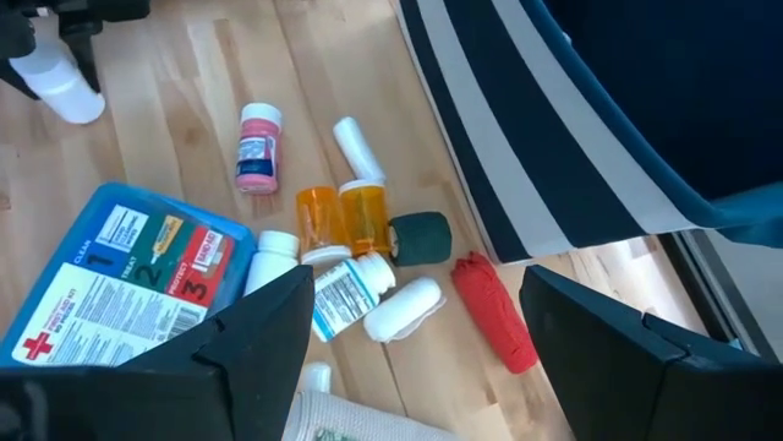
1. Which direction would be a mistaken instruction for sliding from the red roll over to the white tube in this image, left or right?
right
2. Does the pink-capped bottle seen at [258, 152] appear somewhere other than left of the photo's centre?
no
3. Facing the same way as the lens, would the pink-capped bottle seen at [258, 152] be off to your left or right?
left
